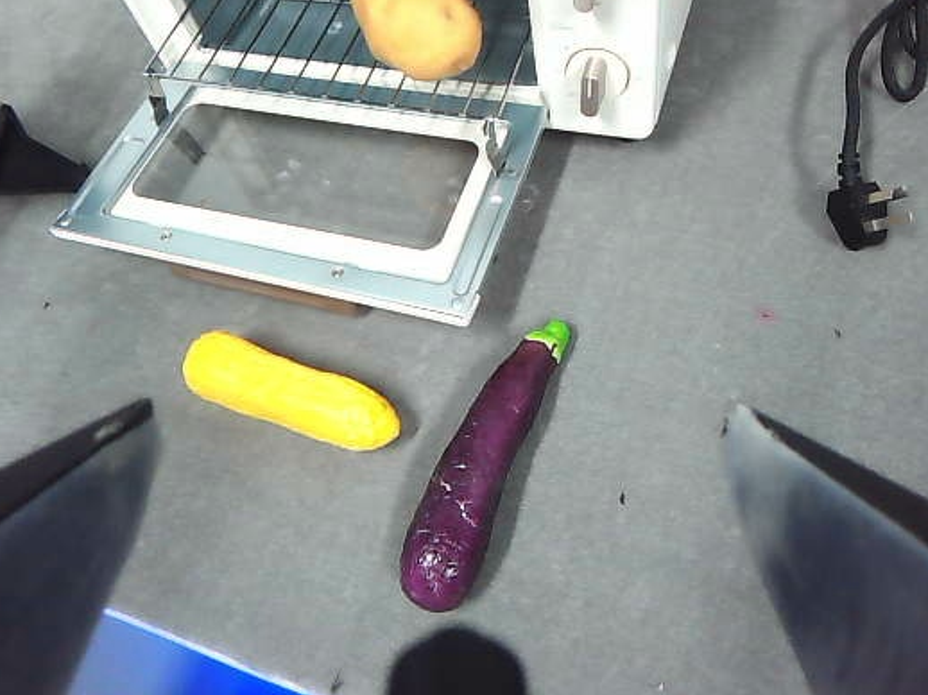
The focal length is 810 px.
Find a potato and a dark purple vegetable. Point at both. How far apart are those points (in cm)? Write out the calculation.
Potato: at (416, 15), depth ≈ 44.5 cm
Dark purple vegetable: at (448, 536), depth ≈ 36.8 cm
Difference across the image ≈ 26.2 cm
Depth difference = 44.5 − 36.8 = 7.7 cm
Straight-line distance = √(difference across the image² + depth difference²) = √(26.2² + 7.7²) = 27.3 cm
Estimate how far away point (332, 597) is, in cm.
39.9
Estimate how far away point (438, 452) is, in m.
0.43
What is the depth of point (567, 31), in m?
0.45
